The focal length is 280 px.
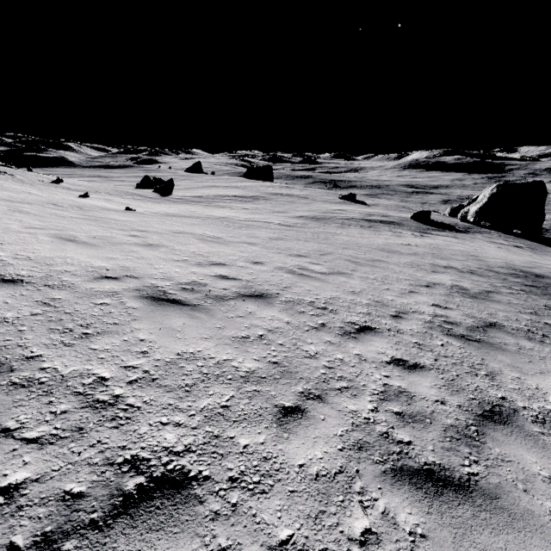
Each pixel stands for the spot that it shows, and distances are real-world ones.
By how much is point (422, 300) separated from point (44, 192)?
2340cm

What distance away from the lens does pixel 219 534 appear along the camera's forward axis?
176 centimetres

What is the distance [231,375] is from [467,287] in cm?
1025

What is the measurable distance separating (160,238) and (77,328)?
6014mm

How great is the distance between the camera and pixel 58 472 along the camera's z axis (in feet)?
6.20

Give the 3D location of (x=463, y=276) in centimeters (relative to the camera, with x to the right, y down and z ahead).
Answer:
(791, 5, 1159)

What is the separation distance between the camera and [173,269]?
639 centimetres

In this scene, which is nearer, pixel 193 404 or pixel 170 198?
pixel 193 404

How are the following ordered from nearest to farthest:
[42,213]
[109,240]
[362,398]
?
[362,398]
[109,240]
[42,213]

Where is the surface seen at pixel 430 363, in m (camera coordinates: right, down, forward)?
(2.51, 1.43, 4.48)

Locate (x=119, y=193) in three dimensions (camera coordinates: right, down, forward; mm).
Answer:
(-16821, -8851, 29656)

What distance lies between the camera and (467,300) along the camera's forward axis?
869cm

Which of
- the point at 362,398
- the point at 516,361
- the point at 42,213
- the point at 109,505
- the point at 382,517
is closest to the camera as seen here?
the point at 109,505

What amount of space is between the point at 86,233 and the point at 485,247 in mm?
24866

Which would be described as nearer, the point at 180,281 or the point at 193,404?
the point at 193,404

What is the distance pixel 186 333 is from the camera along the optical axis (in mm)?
3848

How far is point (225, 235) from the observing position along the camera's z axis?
39.6 ft

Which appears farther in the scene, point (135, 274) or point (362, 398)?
point (135, 274)

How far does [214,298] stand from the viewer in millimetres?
5246

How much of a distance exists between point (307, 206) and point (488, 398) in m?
32.0

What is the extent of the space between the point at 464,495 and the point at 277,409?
1772 millimetres

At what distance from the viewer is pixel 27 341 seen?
3.02 m

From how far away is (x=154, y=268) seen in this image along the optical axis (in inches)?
244
